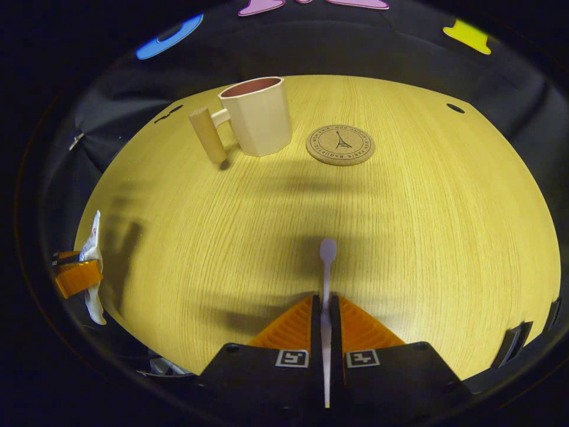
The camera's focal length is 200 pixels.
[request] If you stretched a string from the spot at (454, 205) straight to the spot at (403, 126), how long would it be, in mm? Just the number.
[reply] 172
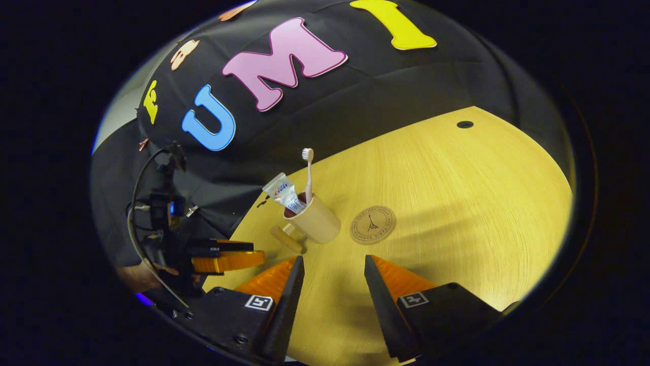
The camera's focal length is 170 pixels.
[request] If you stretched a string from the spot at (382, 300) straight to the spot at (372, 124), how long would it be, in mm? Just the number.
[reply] 557
